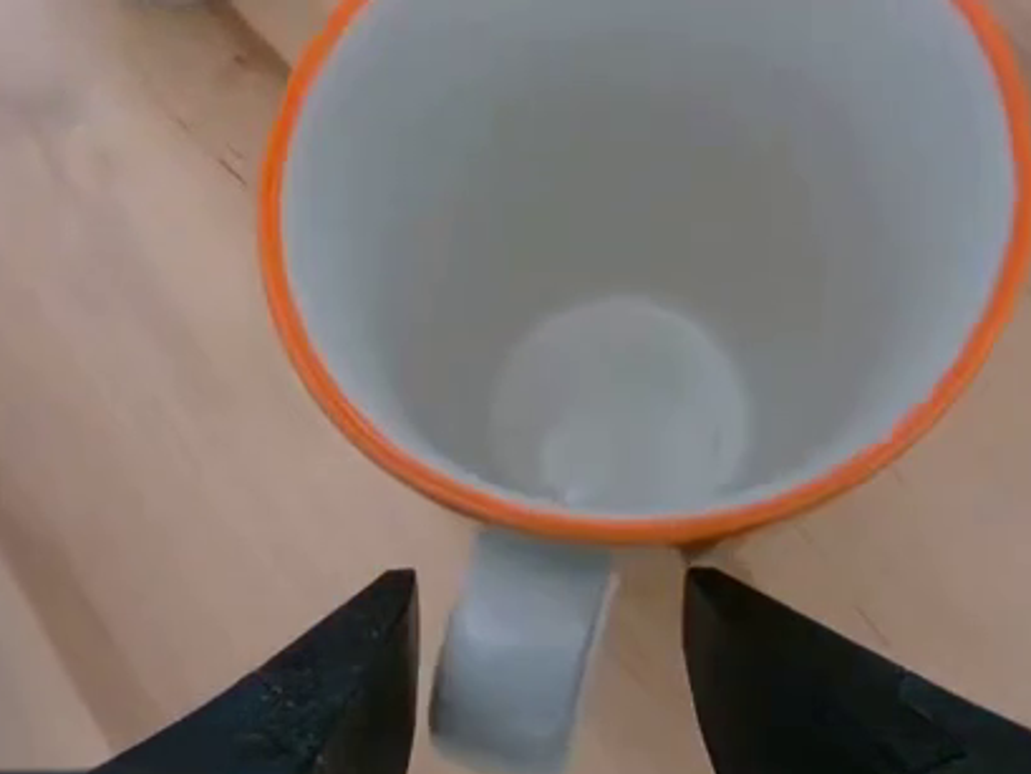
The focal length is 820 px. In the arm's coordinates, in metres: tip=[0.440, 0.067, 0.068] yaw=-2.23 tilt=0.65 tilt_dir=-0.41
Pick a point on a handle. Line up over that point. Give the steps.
Handle: pixel (530, 613)
Spot straight below the gripper: (558, 597)
Offset right in the picture ≈ -0.002 m
Offset up in the picture ≈ -0.004 m
Picture right, in the arm's axes = (cos(yaw), sin(yaw)) = (cos(-2.23), sin(-2.23)) = (-0.612, -0.790)
Picture up, in the arm's axes = (-sin(yaw), cos(yaw)) = (0.790, -0.612)
Move = offset right × picture right + offset up × picture up = -0.002 × (-0.612, -0.790) + (-0.004) × (0.790, -0.612) = (-0.002, 0.004) m
Target = tip + move = (0.440, 0.067) + (-0.002, 0.004) = (0.438, 0.071) m
Length of the move = √((-0.002)² + 0.004²) = 0.004 m
Lined up before moving (within 0.02 m)? 0.004 < 0.02, so yes
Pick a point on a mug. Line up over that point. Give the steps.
Mug: pixel (649, 218)
Spot straight below the gripper: (558, 597)
Offset right in the picture ≈ 0.014 m
Offset up in the picture ≈ 0.058 m
Picture right, in the arm's axes = (cos(yaw), sin(yaw)) = (cos(-2.23), sin(-2.23)) = (-0.612, -0.790)
Picture up, in the arm's axes = (-sin(yaw), cos(yaw)) = (0.790, -0.612)
Move = offset right × picture right + offset up × picture up = 0.014 × (-0.612, -0.790) + 0.058 × (0.790, -0.612) = (0.037, -0.047) m
Target = tip + move = (0.440, 0.067) + (0.037, -0.047) = (0.477, 0.020) m
Length of the move = √(0.037² + (-0.047)²) = 0.060 m
Lined up before moving (within 0.02 m)? 0.060 ≥ 0.02, so no
